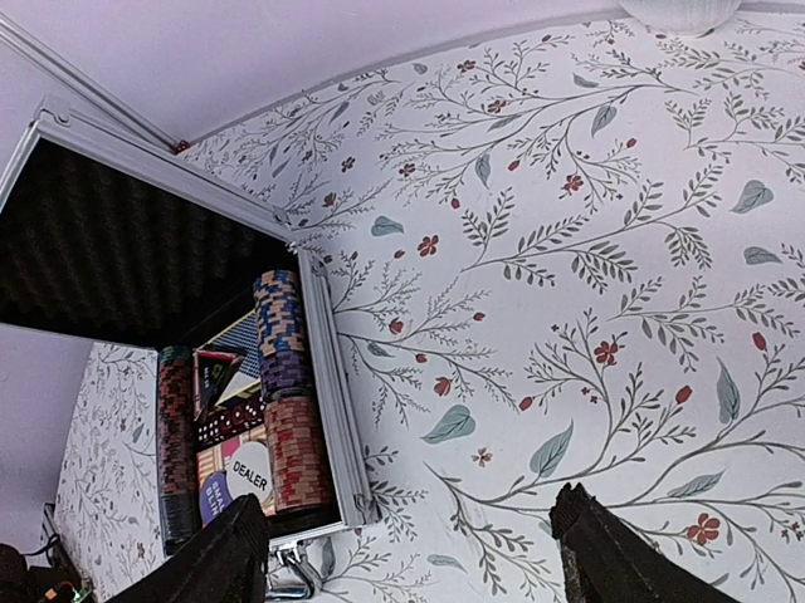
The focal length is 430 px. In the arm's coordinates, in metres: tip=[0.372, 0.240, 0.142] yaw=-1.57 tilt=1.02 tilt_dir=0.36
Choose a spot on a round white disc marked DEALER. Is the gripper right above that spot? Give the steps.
Round white disc marked DEALER: pixel (248, 475)
Going straight down, the gripper lands at: (540, 503)
Offset right in the image ~ -0.184 m
Offset up in the image ~ 0.021 m
Image right, in the arm's axes = (cos(yaw), sin(yaw)) = (cos(-1.57), sin(-1.57)) = (0.001, -1.000)
Image up, in the arm's axes = (-sin(yaw), cos(yaw)) = (1.000, 0.001)
Move = offset right * image right + offset up * image up = -0.184 * (0.001, -1.000) + 0.021 * (1.000, 0.001) = (0.021, 0.184) m
Target = tip + move = (0.372, 0.240) + (0.021, 0.184) = (0.393, 0.424) m
Distance to move = sqrt(0.021**2 + 0.184**2) = 0.185 m
Lined up (within 0.02 m)? 0.185 >= 0.02, so no
